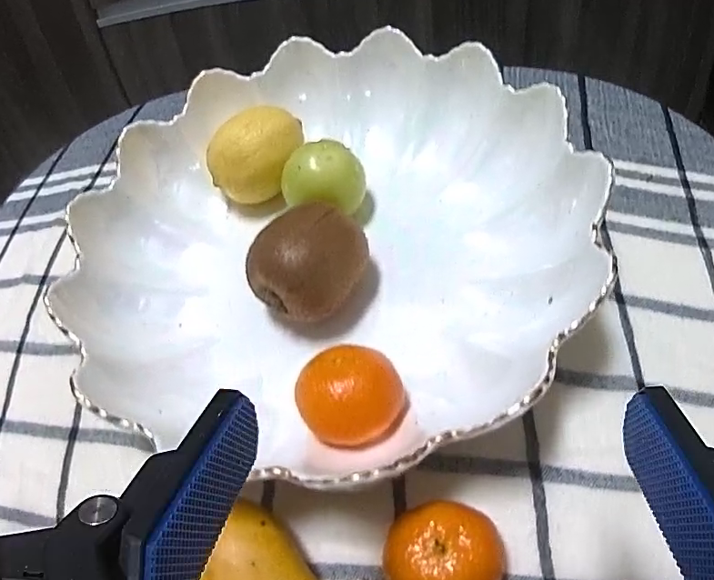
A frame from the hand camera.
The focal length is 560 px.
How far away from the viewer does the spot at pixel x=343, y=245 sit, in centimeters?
27 centimeters
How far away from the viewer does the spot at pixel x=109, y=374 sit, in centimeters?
24 centimeters
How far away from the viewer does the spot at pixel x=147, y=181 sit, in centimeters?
32 centimeters
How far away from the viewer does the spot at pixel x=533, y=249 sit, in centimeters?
28 centimeters
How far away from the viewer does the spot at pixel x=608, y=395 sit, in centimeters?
25 centimeters
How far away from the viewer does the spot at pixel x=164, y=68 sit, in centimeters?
86 centimeters
